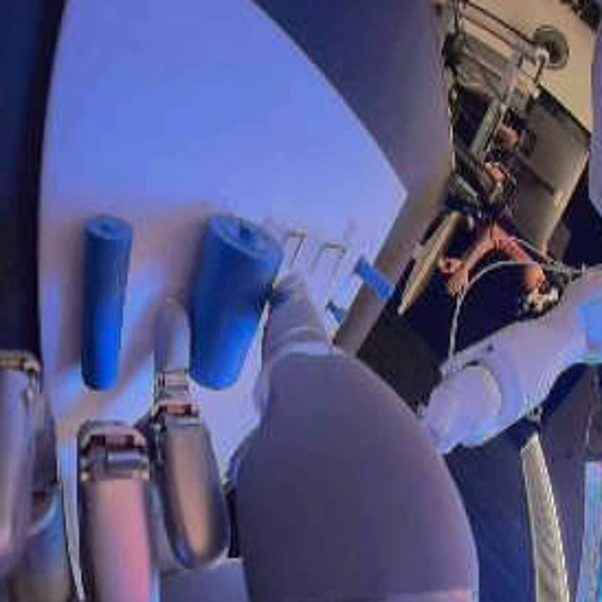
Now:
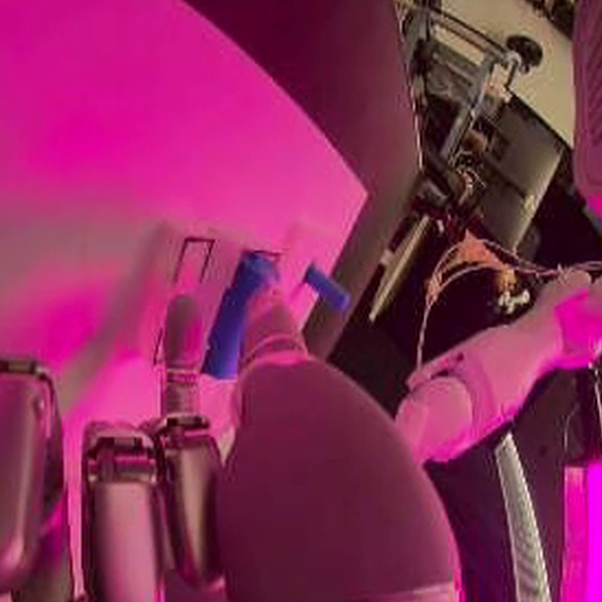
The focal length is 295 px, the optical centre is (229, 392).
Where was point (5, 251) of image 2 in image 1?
[158, 228]
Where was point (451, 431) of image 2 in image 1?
[478, 420]
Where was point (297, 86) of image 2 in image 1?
[364, 108]
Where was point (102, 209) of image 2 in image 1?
[228, 204]
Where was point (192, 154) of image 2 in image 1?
[290, 165]
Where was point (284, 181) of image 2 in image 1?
[348, 186]
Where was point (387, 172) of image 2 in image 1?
[424, 173]
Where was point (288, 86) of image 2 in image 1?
[358, 108]
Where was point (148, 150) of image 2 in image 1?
[263, 159]
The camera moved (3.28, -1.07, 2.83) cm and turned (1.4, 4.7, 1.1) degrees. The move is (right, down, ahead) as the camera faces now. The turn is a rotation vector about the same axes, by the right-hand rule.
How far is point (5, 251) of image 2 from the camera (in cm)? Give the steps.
Same point in image 1: (158, 228)
Lens distortion: too large to triangulate
Depth by eye: about 7.0 cm
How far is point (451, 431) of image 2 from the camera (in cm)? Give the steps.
Same point in image 1: (478, 420)
Lens distortion: too large to triangulate
Depth by eye: about 31.3 cm
